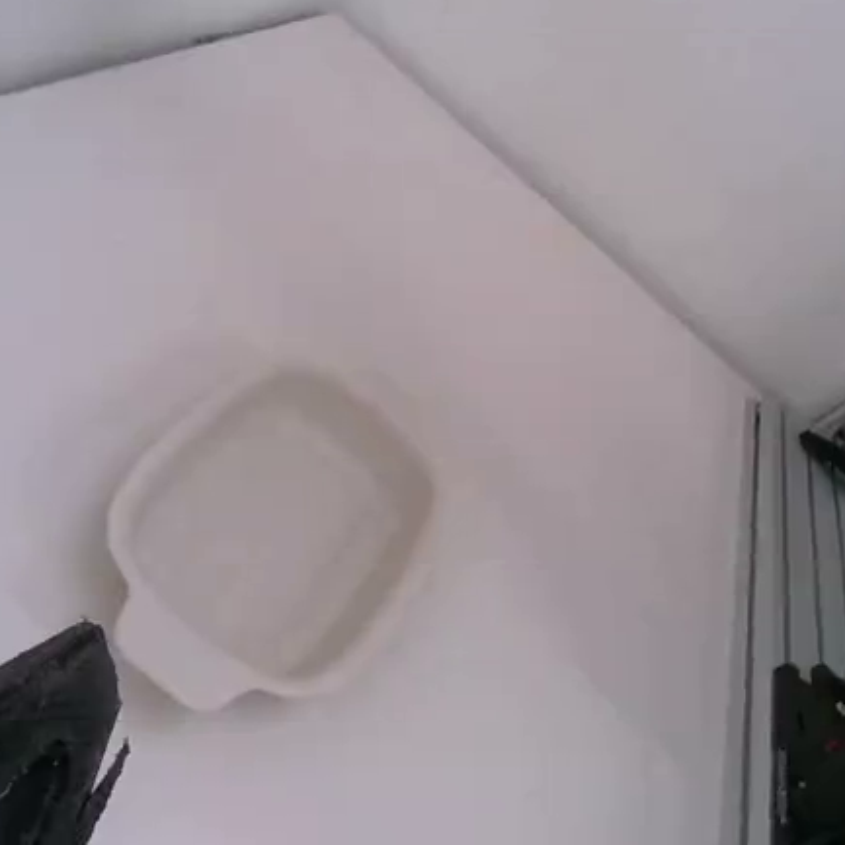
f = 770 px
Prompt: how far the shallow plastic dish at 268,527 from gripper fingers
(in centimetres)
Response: Approximately 35.3 centimetres.

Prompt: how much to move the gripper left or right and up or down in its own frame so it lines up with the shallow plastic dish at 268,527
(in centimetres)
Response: Left by 12.0 centimetres, then down by 18.6 centimetres.

